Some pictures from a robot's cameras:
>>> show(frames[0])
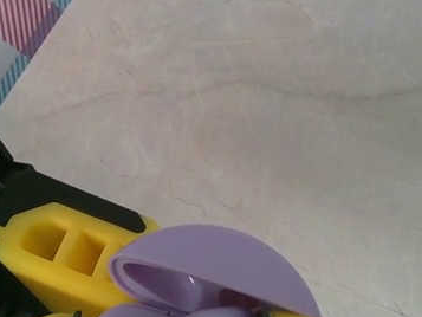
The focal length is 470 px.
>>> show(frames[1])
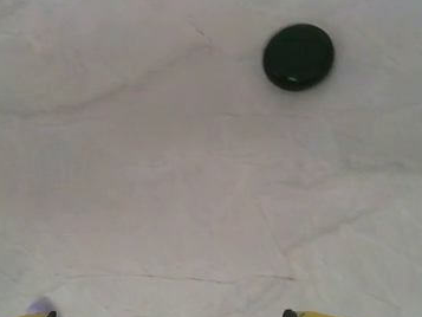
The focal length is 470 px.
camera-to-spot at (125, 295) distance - 32.4 centimetres
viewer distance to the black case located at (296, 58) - 32.7 centimetres
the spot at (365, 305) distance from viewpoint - 28.6 centimetres
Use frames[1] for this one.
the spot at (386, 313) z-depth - 28.2 centimetres
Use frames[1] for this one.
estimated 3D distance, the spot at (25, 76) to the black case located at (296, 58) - 24.3 centimetres
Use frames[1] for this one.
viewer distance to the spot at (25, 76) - 41.0 centimetres
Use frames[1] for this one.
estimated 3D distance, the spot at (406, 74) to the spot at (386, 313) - 15.5 centimetres
